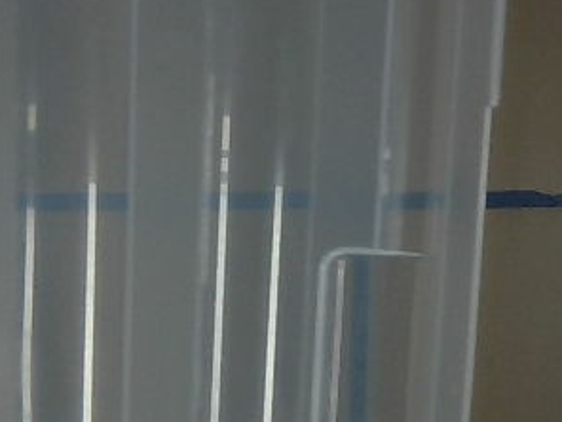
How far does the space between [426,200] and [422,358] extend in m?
0.09

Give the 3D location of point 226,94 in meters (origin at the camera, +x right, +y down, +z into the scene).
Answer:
(-0.029, -0.063, 0.484)

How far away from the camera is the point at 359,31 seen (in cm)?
48.2

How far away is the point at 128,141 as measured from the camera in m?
0.48

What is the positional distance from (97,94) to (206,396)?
178mm

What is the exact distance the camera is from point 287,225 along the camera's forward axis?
0.49 m

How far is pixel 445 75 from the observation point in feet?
1.60

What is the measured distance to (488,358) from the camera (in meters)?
0.51

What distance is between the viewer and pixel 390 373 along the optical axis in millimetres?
510

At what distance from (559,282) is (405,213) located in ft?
0.33

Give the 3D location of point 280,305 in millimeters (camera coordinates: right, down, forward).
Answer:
(0, 53, 501)

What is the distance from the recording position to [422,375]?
0.51m

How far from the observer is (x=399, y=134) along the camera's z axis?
49.1 centimetres

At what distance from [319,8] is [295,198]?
0.10m

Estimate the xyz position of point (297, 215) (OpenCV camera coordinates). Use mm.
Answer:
(9, 3, 495)

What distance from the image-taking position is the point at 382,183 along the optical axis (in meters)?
0.49

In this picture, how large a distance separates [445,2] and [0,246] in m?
0.28

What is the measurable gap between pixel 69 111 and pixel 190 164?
6.9 cm
